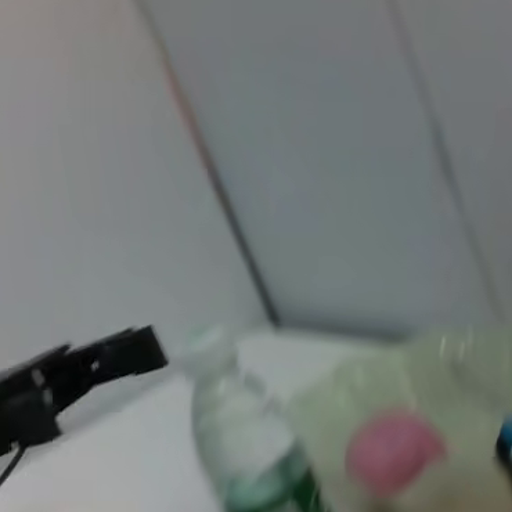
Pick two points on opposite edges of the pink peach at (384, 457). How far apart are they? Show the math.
Physical size: about 5.9 cm
Endpoints: (360, 482), (424, 419)
Apparent size = sqrt((424 - 360)^2 + (482 - 419)^2) = 90 px
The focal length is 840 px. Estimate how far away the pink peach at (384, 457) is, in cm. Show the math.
Depth = focal length * physical size / apparent size = 840 * 5.9 / 90 = 55.1 cm
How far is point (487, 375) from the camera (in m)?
0.62
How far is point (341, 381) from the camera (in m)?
0.67
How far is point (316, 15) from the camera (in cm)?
70.6
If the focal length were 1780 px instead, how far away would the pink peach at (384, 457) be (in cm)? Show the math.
Depth = focal length * physical size / apparent size = 1780 * 5.9 / 90 = 116.7 cm
